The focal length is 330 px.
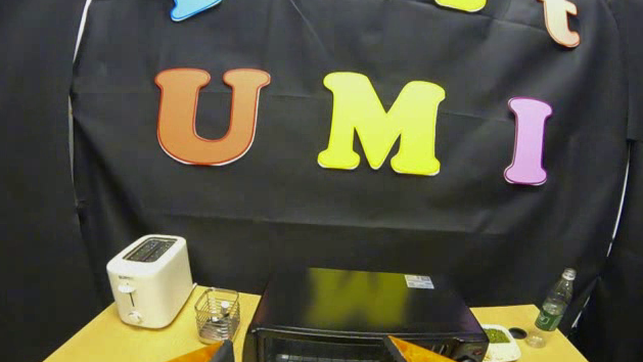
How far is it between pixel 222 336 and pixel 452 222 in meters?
0.628

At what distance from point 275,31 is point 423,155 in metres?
0.528

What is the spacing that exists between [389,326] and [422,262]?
48.0 centimetres

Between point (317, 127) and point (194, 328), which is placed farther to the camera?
point (317, 127)

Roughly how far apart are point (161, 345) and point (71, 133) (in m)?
0.682

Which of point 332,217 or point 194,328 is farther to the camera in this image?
point 332,217

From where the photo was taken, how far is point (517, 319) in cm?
61.7

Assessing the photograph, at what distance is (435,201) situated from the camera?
2.615 feet

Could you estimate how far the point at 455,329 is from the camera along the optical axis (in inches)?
13.71

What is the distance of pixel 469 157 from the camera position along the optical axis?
79.0 cm

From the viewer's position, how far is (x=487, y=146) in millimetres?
784

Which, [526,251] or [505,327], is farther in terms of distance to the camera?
[526,251]

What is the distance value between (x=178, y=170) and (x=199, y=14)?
49.1cm

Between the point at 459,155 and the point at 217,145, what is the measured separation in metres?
0.617

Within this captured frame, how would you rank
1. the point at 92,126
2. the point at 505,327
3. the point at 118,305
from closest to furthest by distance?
1. the point at 118,305
2. the point at 505,327
3. the point at 92,126

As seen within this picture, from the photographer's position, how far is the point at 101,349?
416 mm

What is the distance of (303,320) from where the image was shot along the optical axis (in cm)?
36.8

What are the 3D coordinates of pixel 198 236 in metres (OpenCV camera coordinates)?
(-0.318, 0.160, 0.793)

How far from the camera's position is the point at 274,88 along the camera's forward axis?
783 millimetres

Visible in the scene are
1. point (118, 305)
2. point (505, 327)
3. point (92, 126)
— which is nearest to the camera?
point (118, 305)

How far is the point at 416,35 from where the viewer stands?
2.536 feet

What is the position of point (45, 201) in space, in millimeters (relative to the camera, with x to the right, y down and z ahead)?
(-718, 40, 625)

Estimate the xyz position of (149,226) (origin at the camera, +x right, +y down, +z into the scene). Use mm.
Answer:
(-458, 129, 778)
